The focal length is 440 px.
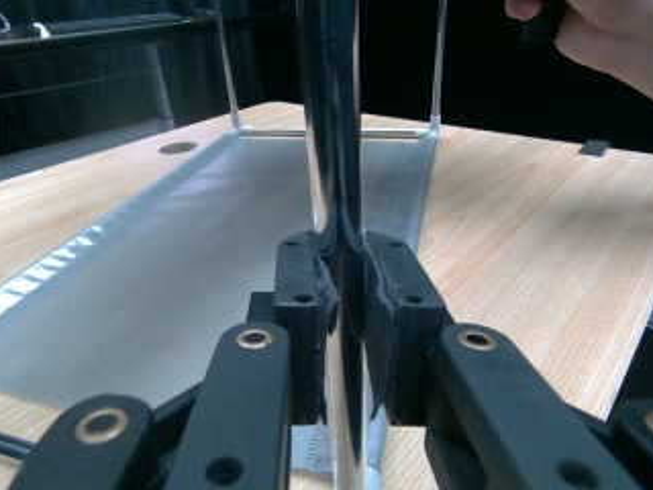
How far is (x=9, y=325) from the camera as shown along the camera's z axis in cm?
26.3

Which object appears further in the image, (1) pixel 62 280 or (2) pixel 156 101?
(2) pixel 156 101

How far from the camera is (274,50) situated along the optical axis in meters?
1.47

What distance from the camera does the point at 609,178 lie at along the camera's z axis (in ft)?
1.37

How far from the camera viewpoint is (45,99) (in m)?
1.62

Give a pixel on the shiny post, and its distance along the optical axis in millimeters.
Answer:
[327,123], 79 millimeters

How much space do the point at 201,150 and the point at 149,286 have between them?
0.30m

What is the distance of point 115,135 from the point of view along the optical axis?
1716 millimetres

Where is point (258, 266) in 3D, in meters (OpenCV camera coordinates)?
(-0.049, 0.015, 0.311)

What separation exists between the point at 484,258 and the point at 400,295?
9.82 inches

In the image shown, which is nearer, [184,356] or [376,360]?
[376,360]

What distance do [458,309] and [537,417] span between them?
0.21m

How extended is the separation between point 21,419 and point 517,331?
256 mm

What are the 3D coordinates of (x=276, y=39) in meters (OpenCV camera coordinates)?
(-0.167, -0.679, 1.457)

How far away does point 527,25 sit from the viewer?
1.061 ft

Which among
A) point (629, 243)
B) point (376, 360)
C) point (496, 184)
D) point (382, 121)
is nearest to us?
point (376, 360)

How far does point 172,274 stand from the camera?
306 millimetres

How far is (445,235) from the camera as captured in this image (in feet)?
1.11
